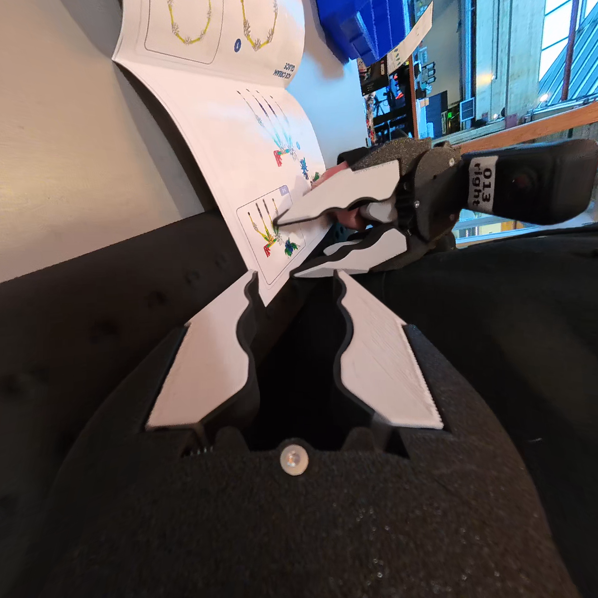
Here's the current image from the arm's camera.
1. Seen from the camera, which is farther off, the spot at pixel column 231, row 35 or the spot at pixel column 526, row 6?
spot at pixel column 526, row 6
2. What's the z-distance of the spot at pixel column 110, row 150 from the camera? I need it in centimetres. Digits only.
11.0
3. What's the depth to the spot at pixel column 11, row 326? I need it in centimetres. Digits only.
6.9
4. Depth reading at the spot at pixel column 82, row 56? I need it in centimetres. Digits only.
10.3
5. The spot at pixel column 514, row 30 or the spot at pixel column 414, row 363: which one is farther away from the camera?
spot at pixel column 514, row 30
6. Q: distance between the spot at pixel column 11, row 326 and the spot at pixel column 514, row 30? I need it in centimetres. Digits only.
797.8
